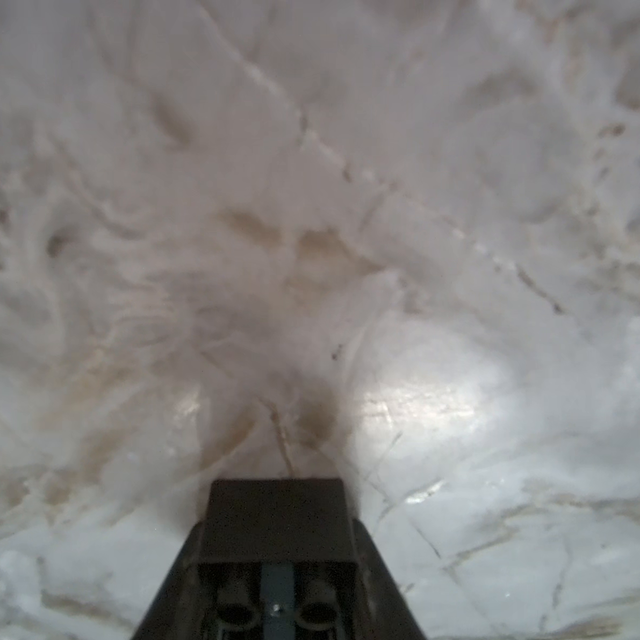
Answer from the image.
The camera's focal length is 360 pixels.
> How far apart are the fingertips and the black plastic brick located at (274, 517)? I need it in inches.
The gap is 0.8in.
